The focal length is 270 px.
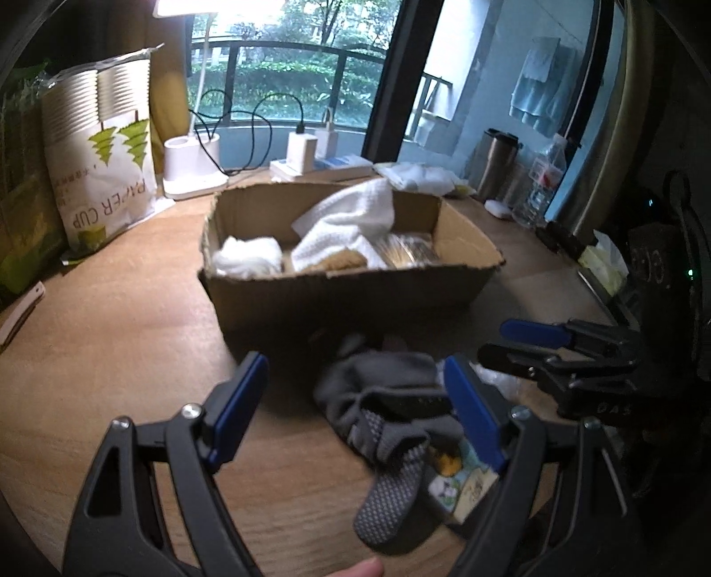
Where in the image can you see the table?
[111,346]

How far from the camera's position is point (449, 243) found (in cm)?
31.1

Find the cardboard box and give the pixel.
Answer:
(337,284)

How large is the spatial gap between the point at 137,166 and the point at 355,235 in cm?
27.4

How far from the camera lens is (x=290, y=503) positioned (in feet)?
0.394

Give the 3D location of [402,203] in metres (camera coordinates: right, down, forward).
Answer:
(0.058, -0.097, 0.305)

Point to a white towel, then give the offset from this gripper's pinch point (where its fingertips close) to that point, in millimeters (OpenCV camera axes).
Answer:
(350, 221), offset (-2, -99, 134)

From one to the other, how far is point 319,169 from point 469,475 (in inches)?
17.30

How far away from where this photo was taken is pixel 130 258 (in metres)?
0.221

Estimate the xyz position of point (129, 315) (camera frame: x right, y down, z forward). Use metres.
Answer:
(-0.196, 0.025, 0.178)

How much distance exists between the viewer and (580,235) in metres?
0.706

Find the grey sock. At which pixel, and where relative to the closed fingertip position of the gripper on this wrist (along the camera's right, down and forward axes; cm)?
(381,412), offset (1.8, 4.1, 1.9)

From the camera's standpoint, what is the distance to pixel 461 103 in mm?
1803

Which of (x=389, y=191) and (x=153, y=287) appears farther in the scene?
(x=389, y=191)

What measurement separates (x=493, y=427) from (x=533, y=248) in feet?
1.640

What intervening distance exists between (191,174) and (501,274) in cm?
48.3

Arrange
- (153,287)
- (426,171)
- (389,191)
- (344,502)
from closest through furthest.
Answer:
(344,502)
(153,287)
(389,191)
(426,171)

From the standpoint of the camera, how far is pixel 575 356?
25.5 cm

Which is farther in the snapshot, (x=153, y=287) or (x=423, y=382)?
(x=153, y=287)

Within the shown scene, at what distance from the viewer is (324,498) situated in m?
0.128

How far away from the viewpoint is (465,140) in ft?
6.614
